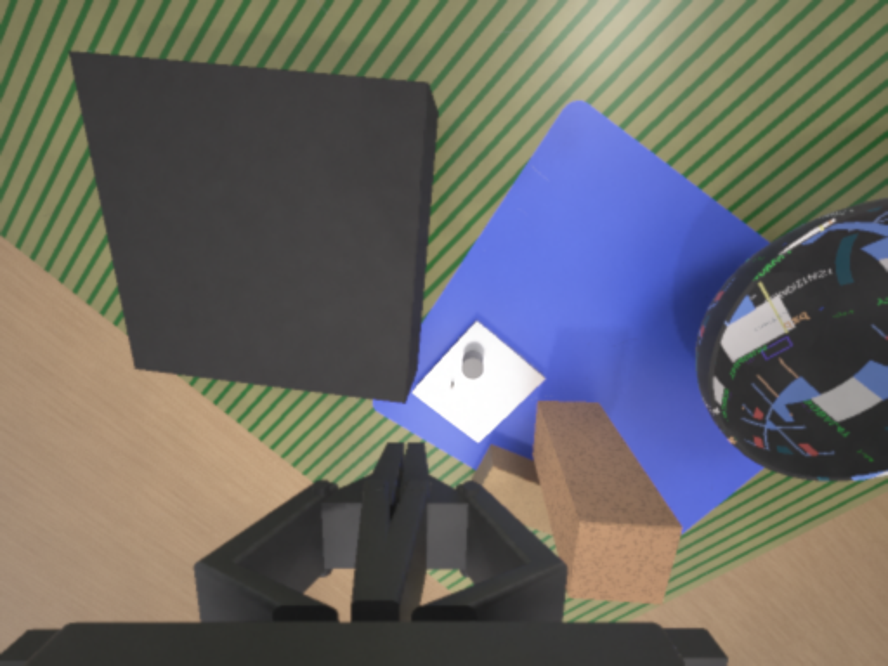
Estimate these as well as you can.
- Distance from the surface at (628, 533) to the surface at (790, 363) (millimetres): 196
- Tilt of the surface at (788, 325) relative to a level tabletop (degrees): 0
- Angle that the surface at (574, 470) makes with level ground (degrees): 90
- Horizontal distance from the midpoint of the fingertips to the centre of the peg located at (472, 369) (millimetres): 30
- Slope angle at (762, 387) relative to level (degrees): 43
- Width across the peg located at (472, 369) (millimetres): 17
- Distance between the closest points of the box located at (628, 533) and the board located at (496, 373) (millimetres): 12
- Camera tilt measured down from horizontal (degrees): 71
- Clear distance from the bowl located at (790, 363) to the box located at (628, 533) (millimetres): 49
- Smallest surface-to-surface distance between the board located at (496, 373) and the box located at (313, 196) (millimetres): 7
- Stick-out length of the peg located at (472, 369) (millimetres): 15
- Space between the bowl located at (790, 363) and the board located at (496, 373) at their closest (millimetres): 93
